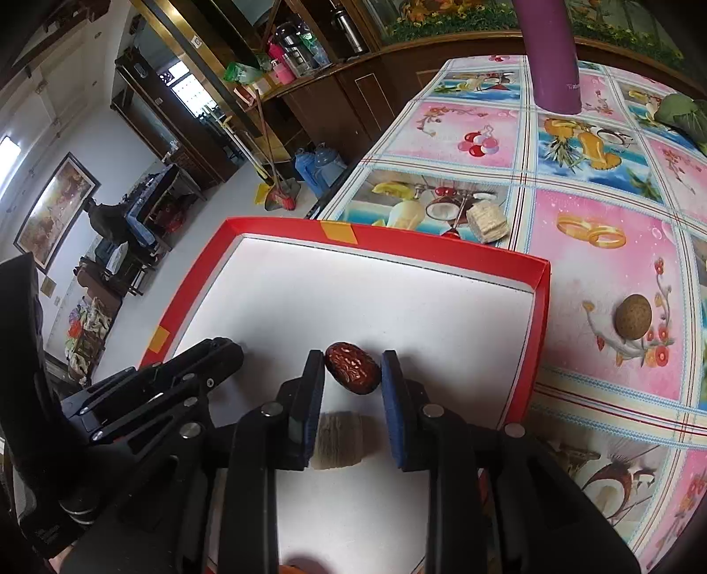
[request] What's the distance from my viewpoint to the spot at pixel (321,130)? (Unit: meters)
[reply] Somewhere near 1.365 meters.
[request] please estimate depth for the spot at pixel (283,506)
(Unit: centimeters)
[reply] That's 11.1 centimeters.
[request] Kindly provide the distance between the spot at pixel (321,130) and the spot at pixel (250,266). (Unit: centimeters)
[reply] roughly 145.9 centimeters
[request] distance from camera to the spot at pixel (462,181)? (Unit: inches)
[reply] Roughly 7.5 inches from the viewpoint.
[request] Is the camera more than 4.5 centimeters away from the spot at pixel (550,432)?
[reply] yes
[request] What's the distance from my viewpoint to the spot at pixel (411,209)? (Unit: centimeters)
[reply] It's roughly 19.6 centimeters from the lens.
